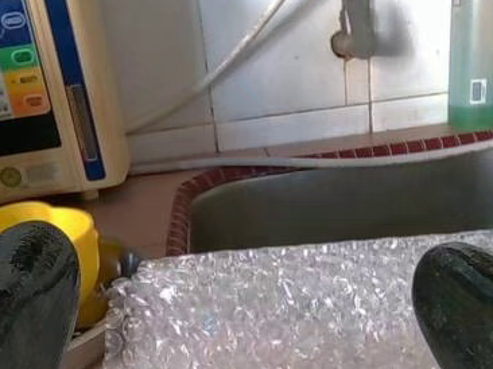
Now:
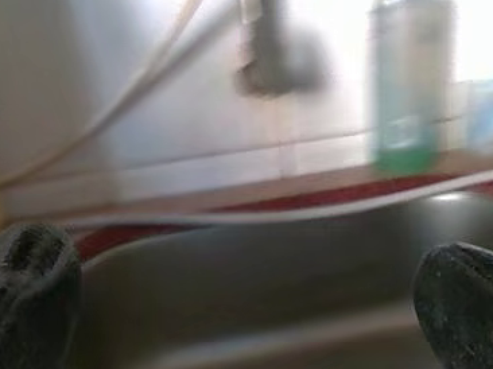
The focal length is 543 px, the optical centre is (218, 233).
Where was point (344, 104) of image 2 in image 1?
[424, 68]
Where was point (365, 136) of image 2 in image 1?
[443, 96]
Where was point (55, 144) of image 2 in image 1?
[172, 100]
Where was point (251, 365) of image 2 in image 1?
hidden
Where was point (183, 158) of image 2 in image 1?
[279, 114]
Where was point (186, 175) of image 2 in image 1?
[280, 130]
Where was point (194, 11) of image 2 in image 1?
out of view
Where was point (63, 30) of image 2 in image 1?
[184, 2]
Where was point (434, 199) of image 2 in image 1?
out of view
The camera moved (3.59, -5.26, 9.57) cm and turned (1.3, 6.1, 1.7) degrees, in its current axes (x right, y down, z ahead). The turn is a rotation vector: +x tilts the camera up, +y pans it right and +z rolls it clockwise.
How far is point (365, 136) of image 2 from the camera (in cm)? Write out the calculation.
Same point in image 1: (443, 96)
Lens distortion: small
Without the rotation = (443, 96) rotated by (-1.3, -6.1, -1.7) degrees = (373, 108)
Shift in y = 108 - 136 = -28 px
Pixels from centre = 108 - 233 = -125 px
Depth = (focal length * move down - pixels from centre * move ahead) / shift = (543 * (-5.26) - (-125) * 9.57) / (-28) = (-2856.18 - (-1196.25)) / (-28) = -1659.93 / (-28) = 59.3 cm
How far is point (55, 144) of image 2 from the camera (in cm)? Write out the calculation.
Same point in image 1: (172, 100)
Lens distortion: small
Without the rotation = (172, 100) rotated by (-1.3, -6.1, -1.7) degrees = (110, 113)
Shift in x = 110 - 55 = 55 px
Pixels from centre = 110 - 218 = -108 px
Depth = (focal length * move right - pixels from centre * move ahead) / shift = (543 * 3.59 - (-108) * 9.57) / 55 = (1949.37 - (-1033.56)) / 55 = 2982.93 / 55 = 54.2 cm
